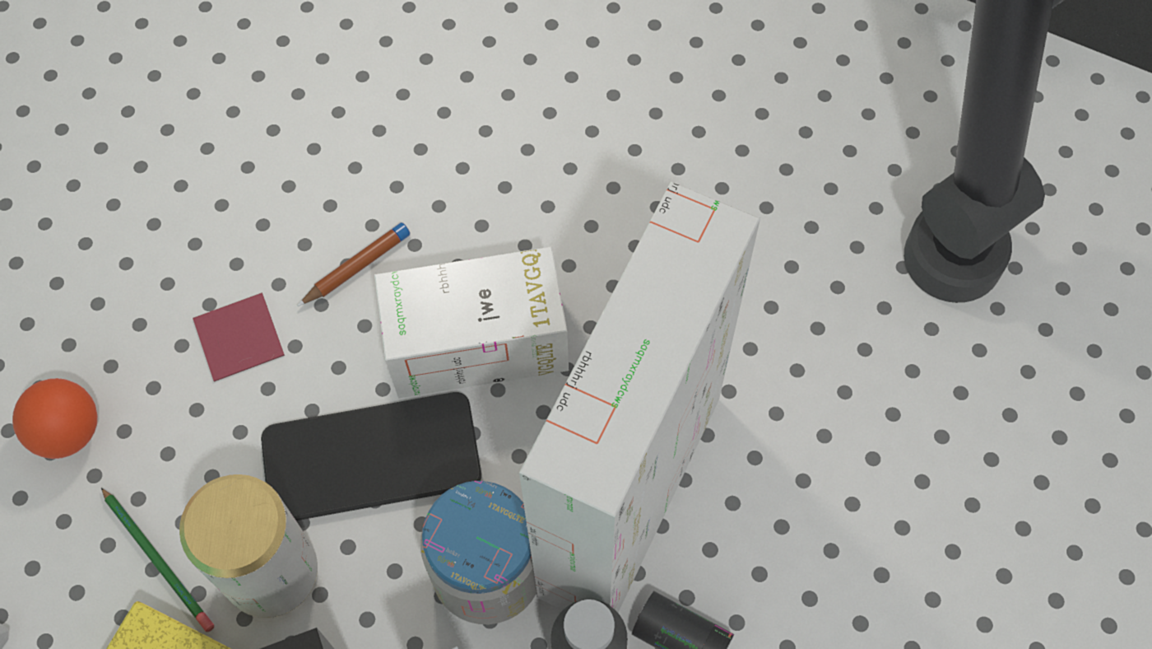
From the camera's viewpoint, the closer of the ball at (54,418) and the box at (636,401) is the box.
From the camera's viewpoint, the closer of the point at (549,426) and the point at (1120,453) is the point at (549,426).
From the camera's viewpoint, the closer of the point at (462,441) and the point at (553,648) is the point at (553,648).
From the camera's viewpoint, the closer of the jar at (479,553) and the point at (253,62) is the jar at (479,553).
